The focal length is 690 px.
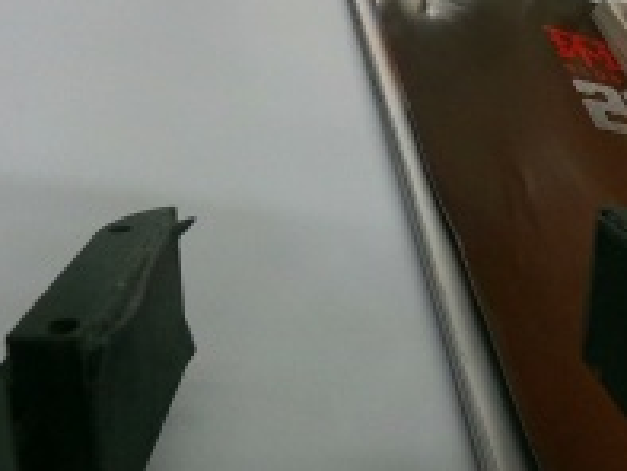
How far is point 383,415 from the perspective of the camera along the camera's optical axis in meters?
0.125

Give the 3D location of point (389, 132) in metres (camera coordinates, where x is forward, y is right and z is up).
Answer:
(0.173, 0.019, 0.026)

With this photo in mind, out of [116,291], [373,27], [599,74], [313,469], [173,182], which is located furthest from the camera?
[599,74]

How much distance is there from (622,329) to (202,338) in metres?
0.068

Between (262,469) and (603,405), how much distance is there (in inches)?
2.77

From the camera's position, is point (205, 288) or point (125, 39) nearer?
point (205, 288)

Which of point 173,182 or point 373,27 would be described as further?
point 373,27

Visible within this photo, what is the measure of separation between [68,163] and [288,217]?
45 millimetres

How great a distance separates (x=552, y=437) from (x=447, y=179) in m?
0.062

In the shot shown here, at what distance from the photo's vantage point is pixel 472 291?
145 mm

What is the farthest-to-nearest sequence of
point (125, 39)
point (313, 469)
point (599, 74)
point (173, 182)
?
point (599, 74) > point (125, 39) > point (173, 182) > point (313, 469)

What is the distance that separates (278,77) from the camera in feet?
0.569

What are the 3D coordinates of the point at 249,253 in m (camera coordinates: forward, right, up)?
(0.137, -0.013, -0.003)

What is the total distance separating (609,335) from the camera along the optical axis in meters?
0.093

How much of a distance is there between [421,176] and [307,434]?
7.0cm

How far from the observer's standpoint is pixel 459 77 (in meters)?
0.191

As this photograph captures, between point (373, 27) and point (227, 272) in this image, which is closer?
point (227, 272)

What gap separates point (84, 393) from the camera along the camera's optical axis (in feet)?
0.214

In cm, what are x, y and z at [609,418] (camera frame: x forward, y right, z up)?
(13.5, 5.8, -3.6)

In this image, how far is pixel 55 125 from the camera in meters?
0.140

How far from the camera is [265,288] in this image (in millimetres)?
133

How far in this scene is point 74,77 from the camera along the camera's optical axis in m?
0.150

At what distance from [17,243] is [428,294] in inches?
3.17
